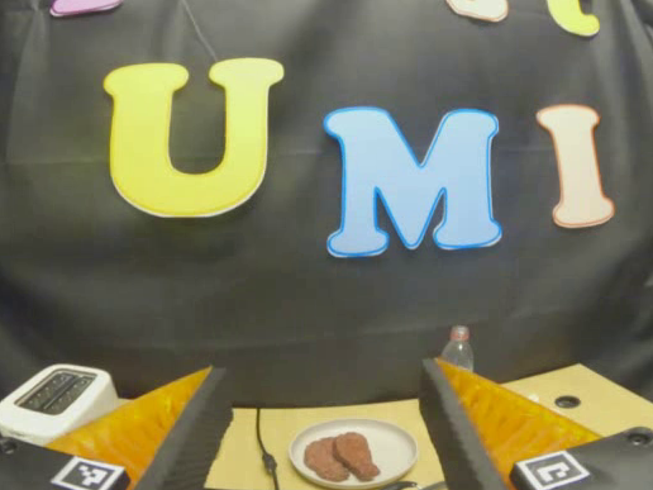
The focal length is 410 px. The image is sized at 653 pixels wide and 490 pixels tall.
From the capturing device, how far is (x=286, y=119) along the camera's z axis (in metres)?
0.715

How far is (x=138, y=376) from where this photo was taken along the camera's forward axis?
733 millimetres

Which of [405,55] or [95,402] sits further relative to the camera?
[405,55]

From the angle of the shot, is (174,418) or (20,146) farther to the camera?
(20,146)

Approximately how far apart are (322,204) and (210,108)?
299 mm

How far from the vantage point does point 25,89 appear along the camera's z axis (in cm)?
62.4

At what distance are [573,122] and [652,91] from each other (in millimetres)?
437

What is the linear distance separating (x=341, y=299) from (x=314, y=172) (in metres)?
0.271

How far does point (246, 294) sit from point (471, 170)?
0.513 m

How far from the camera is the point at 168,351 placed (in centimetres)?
73.3

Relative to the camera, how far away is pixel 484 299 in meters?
0.780

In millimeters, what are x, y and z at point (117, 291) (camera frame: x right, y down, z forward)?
(-398, 113, 699)

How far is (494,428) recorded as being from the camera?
3.89 inches

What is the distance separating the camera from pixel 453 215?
0.752 m

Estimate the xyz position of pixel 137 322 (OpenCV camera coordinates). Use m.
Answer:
(-0.363, 0.180, 0.714)

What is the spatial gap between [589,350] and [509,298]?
1.111 feet

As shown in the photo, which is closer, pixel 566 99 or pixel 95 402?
pixel 95 402

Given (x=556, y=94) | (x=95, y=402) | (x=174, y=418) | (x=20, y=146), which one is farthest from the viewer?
(x=556, y=94)

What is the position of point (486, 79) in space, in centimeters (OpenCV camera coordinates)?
(36.3, -40.7, 77.8)

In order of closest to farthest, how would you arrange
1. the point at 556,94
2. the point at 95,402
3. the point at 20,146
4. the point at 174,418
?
the point at 174,418
the point at 95,402
the point at 20,146
the point at 556,94

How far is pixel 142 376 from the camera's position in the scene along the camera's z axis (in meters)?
0.734

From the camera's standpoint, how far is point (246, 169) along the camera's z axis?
2.309 ft

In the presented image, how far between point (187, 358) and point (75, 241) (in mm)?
340
